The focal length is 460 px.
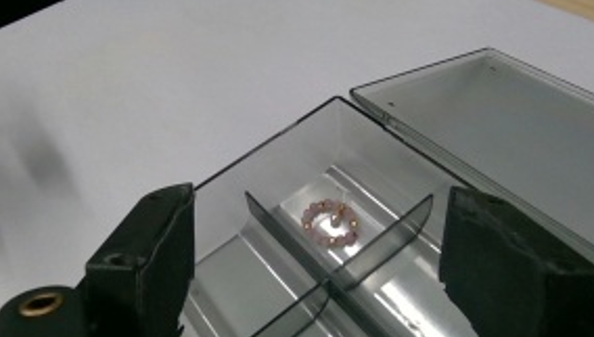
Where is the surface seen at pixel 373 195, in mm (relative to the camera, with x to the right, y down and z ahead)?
(38, 14, 231)

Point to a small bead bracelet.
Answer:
(329, 220)

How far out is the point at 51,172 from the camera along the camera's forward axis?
281 mm

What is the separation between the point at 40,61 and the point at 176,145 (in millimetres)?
185

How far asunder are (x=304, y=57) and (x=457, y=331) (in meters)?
0.208

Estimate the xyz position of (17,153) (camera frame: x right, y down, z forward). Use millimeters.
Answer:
(-190, -10, 299)

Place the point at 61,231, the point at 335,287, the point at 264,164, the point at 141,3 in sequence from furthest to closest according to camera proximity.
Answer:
the point at 141,3 > the point at 61,231 > the point at 264,164 > the point at 335,287

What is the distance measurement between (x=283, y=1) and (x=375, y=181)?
0.207 meters

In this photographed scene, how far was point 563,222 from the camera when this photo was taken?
8.26 inches

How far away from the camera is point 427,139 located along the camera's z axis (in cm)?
23.8

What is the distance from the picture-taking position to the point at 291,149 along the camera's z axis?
218 mm

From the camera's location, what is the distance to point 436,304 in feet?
0.625

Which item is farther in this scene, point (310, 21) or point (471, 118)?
point (310, 21)

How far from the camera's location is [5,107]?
337mm

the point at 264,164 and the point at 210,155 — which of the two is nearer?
the point at 264,164

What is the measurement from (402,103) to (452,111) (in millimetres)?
29

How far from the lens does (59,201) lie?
264 millimetres

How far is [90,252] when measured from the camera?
0.236 metres
